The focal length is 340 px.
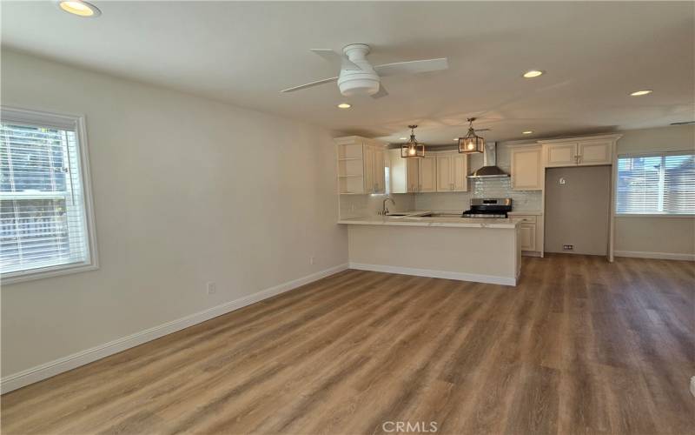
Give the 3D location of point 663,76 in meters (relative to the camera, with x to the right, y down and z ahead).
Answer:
(2.97, -1.33, 3.15)

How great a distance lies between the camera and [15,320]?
2.46m

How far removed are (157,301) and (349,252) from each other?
11.3 feet

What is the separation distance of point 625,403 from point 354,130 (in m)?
4.70

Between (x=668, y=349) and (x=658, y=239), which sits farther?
(x=658, y=239)

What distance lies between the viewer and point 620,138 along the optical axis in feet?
20.4

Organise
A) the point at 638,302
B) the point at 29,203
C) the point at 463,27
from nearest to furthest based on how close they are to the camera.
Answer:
the point at 463,27
the point at 29,203
the point at 638,302

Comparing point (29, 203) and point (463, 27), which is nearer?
point (463, 27)

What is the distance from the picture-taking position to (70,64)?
8.74 ft

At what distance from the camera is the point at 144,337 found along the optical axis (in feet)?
10.5

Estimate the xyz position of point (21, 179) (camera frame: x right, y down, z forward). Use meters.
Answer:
(-2.43, -0.28, 2.50)

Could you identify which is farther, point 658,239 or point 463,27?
point 658,239

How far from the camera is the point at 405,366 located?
8.77 feet

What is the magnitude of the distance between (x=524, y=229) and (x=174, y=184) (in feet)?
20.6

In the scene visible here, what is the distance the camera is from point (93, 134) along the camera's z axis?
9.29 ft

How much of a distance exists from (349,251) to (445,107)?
10.0 ft

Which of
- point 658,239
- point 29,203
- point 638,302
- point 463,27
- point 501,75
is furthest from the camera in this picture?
point 658,239

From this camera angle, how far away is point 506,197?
7250mm

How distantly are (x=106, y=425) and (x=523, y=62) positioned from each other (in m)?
3.95

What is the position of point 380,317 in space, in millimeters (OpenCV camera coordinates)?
(362, 1105, 3725)

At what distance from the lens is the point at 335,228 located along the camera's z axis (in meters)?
5.81

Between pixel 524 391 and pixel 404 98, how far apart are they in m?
2.95

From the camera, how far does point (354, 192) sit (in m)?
5.80
